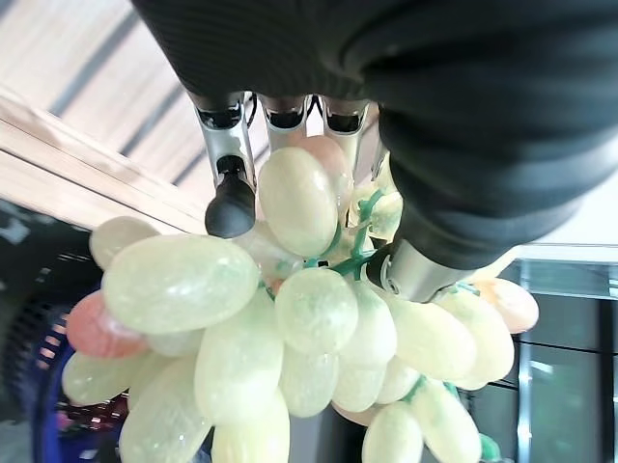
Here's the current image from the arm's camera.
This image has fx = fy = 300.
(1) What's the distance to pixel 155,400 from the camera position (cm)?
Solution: 9.3 cm.
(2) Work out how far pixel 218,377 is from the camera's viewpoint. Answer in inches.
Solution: 3.5 in.
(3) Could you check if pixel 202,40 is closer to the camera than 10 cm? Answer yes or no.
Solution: Yes.
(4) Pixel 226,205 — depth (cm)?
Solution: 10.6 cm.
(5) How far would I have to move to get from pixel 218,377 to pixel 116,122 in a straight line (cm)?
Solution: 36.1 cm.
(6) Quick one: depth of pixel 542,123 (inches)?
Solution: 1.8 in.
